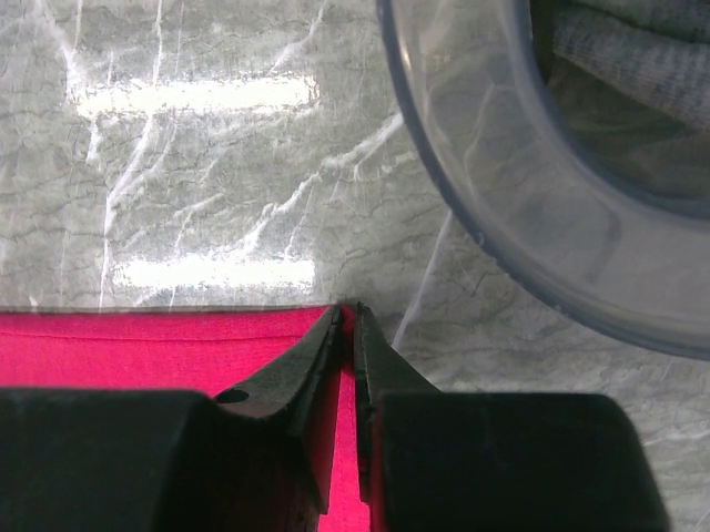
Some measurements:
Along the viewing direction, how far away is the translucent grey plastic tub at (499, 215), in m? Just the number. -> 0.137
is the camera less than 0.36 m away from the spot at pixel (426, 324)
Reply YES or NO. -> YES
